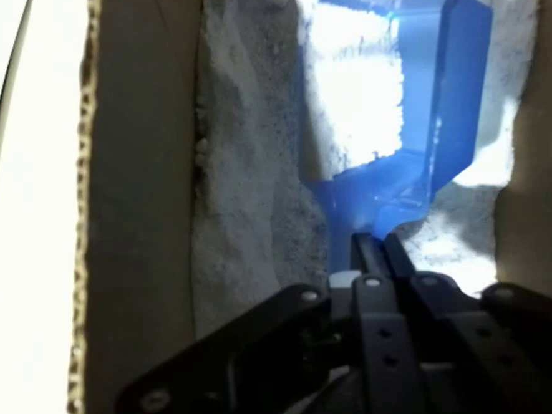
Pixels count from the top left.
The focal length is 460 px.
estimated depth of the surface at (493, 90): 232 mm
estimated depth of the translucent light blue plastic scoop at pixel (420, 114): 154 mm
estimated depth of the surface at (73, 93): 339 mm
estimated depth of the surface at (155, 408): 84 mm
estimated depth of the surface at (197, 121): 209 mm
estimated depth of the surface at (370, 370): 85 mm
